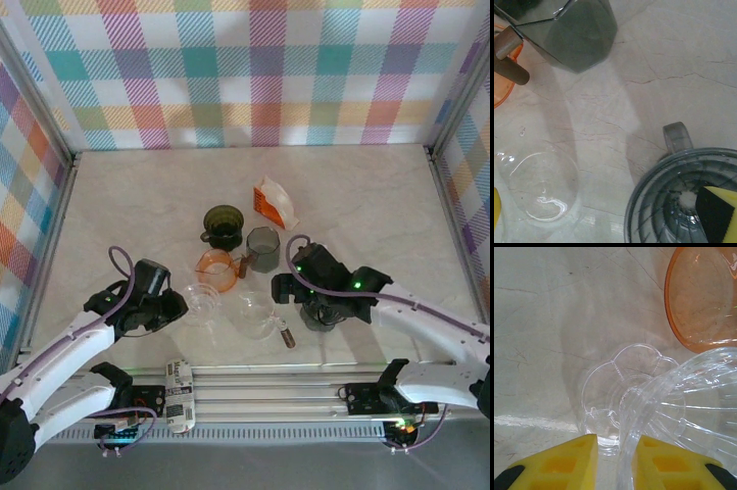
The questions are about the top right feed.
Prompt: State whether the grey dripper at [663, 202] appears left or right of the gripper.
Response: It's right for the grey dripper at [663, 202].

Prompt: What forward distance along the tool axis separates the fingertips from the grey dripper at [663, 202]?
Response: 51 millimetres or so.

